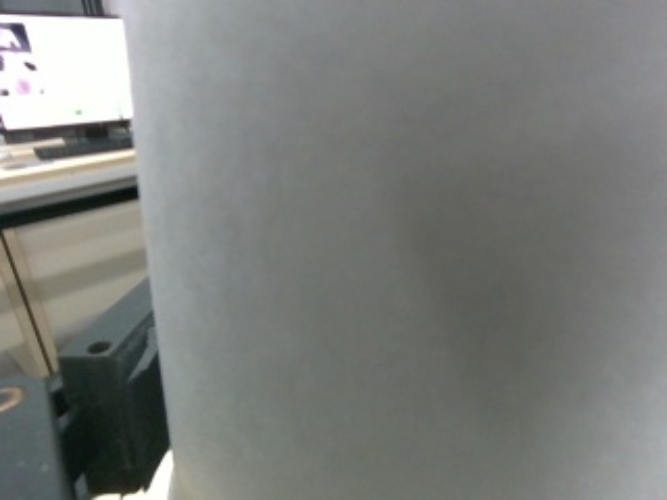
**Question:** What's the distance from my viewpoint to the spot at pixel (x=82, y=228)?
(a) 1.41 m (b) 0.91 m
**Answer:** a

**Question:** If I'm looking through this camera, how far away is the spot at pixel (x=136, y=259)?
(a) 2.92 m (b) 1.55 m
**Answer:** b

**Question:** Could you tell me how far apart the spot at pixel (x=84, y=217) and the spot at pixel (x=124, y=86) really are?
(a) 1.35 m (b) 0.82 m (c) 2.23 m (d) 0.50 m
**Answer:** d

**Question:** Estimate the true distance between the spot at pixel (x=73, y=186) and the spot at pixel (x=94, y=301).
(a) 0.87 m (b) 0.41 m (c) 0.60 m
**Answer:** b

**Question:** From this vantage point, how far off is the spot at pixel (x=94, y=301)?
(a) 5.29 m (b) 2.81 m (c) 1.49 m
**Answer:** c

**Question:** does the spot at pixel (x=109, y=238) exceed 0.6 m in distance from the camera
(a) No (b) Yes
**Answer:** b

